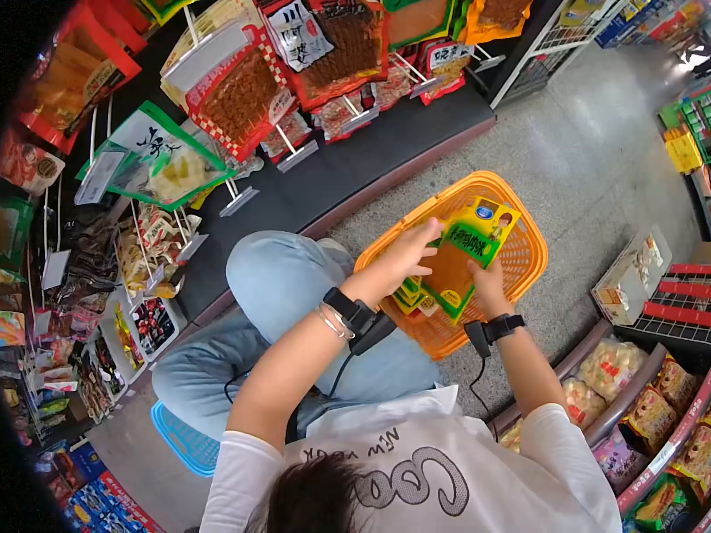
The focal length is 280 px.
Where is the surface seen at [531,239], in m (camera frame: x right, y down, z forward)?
(0.427, -0.068, 0.571)

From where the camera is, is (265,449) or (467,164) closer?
(265,449)

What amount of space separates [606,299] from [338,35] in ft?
3.538

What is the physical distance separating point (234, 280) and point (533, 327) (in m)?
0.932

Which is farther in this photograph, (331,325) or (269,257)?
(269,257)

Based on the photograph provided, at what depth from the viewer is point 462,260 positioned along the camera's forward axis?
534mm

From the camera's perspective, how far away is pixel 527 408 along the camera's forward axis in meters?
0.339

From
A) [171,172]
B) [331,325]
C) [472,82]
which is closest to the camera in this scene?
[331,325]

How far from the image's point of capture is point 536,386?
0.322 meters

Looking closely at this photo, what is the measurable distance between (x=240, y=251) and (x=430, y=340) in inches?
20.37

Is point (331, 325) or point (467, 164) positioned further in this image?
point (467, 164)

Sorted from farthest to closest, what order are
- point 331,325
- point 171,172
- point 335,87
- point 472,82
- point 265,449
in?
1. point 472,82
2. point 335,87
3. point 171,172
4. point 331,325
5. point 265,449

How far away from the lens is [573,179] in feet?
2.626

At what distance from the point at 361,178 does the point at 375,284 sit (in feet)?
1.905

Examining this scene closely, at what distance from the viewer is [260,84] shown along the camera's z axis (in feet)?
1.151

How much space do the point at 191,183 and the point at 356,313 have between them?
369 mm

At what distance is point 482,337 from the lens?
42.6 cm

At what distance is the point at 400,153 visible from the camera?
79.1cm

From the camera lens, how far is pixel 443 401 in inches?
15.31

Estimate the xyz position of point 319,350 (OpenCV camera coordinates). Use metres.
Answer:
(-0.043, 0.096, 0.307)

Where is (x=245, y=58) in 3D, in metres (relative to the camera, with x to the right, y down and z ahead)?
(-0.175, -0.297, 0.290)

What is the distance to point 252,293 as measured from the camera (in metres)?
0.392

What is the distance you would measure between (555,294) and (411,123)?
2.582 ft
